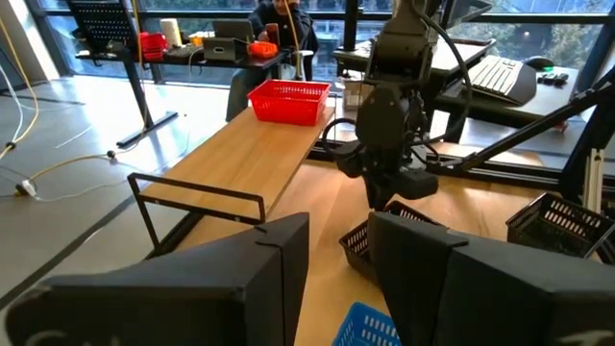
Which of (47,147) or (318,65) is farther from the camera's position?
(318,65)

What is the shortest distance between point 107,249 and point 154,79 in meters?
3.13

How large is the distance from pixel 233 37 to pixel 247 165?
7.437ft

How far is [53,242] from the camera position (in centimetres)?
182.4

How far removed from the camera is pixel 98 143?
294.3 centimetres

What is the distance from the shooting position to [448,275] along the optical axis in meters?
0.06

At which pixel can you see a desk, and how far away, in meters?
[252,62], 2.364 meters

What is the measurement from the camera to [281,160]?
53.9 centimetres

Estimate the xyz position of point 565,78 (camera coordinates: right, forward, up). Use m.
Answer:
(0.968, 1.167, 0.371)

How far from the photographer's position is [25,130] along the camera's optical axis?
3148mm

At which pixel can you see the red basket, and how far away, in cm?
(287, 101), 63.9 cm

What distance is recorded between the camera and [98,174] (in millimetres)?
2505

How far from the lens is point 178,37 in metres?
2.77

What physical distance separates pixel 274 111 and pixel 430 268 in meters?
0.62

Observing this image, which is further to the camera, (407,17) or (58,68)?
(58,68)

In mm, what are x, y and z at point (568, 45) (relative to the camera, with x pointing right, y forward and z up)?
(2473, 2948, 1250)

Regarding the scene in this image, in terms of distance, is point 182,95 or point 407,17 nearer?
point 407,17

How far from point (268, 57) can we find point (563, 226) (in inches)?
92.07

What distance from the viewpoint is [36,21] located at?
3.98m
